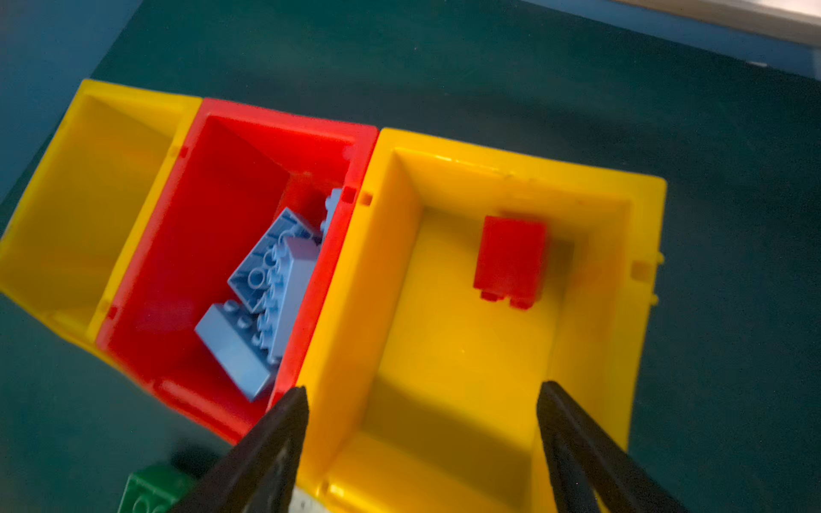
(1) How far is the yellow bin at 426,367 in front of your fingers, counting only the gripper's forward direction?
A: 3.0 centimetres
B: 6.6 centimetres
C: 4.4 centimetres
Solution: B: 6.6 centimetres
(2) How far do I shift left or right to line up with the yellow bin at 426,367?
Solution: Right: 1.1 centimetres.
